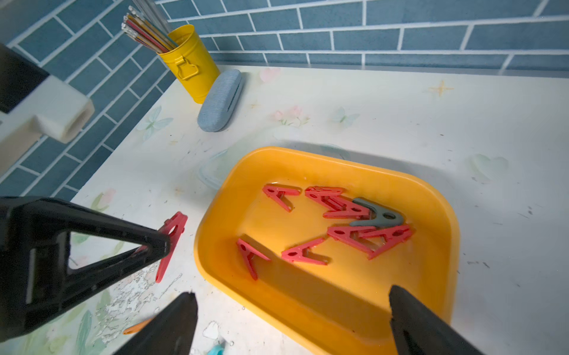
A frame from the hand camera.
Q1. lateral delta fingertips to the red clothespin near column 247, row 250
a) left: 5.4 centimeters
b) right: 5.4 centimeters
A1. a)

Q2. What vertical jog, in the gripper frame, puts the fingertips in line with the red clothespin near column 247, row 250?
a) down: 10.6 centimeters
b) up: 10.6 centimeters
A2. a)

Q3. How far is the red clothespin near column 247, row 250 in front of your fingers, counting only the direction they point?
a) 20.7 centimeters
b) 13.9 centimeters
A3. b)

